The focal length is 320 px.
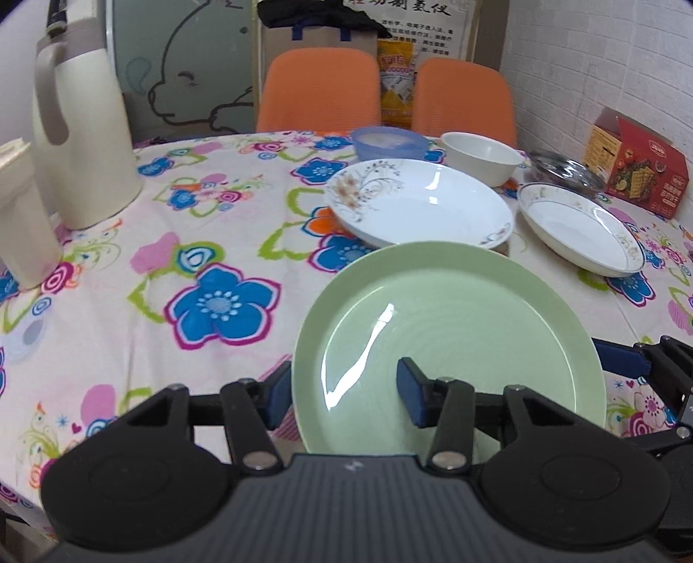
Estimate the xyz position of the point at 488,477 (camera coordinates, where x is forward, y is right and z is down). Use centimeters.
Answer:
(5.2, 2.6, 3.7)

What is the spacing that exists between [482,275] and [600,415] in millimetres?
115

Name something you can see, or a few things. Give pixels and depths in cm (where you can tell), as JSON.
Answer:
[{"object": "floral plate", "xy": [416, 203], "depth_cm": 33.8}, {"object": "table", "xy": [130, 242], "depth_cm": 26.5}, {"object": "rimmed plate", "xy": [580, 229], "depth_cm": 33.8}, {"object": "thermos jug", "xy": [82, 142]}, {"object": "green plate", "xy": [446, 347], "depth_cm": 16.8}, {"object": "white bowl", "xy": [480, 157]}]

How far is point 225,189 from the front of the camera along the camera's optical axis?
1.131 ft

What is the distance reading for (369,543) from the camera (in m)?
0.04

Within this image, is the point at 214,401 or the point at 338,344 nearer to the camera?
the point at 214,401

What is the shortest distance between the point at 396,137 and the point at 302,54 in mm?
632

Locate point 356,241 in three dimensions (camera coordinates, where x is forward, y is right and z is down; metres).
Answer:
(0.280, -0.001, -0.040)

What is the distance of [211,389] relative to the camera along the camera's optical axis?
0.17m

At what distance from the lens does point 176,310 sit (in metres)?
0.21

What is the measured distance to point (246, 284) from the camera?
23.4 cm

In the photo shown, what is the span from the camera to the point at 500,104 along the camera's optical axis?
87.2 cm

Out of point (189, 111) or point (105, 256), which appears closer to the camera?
point (105, 256)

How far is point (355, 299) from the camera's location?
0.581 ft

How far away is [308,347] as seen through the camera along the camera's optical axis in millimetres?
153

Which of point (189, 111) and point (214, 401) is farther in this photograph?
point (189, 111)

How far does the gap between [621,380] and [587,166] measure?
1.783 feet

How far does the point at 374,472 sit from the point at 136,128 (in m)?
1.85
